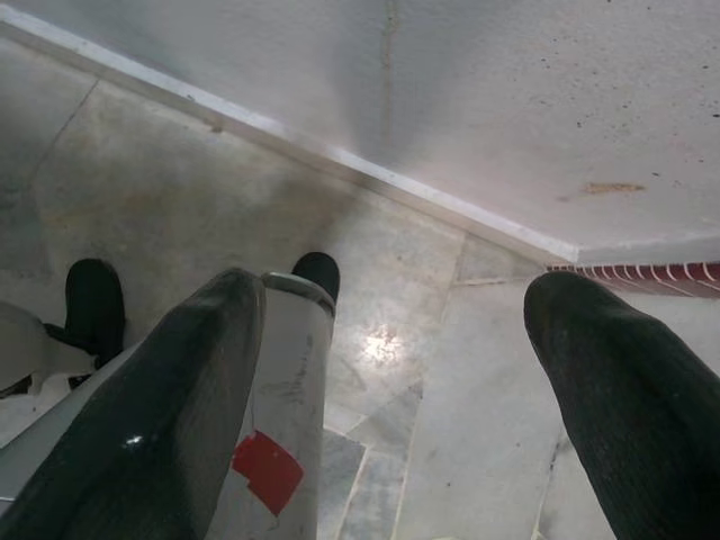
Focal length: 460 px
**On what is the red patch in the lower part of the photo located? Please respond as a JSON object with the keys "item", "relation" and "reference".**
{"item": "red patch", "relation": "on", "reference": "long white object"}

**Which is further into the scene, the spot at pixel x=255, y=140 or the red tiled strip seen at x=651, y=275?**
The spot at pixel x=255, y=140

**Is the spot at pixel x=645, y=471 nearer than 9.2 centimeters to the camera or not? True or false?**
True

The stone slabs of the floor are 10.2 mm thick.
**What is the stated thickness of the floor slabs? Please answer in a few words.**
10.2 mm

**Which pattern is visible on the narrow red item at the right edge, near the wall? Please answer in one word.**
Striped

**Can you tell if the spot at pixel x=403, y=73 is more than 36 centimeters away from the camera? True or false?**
False

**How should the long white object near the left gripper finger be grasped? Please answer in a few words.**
Firmly but gently, by its sides.

